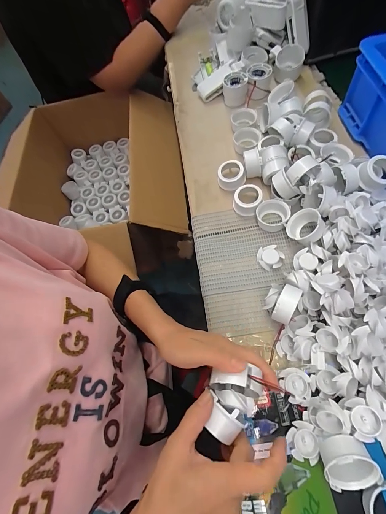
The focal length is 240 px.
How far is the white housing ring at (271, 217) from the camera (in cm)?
41.3
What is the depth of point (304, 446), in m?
0.283
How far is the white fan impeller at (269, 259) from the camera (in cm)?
39.3
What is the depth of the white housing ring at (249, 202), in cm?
43.1
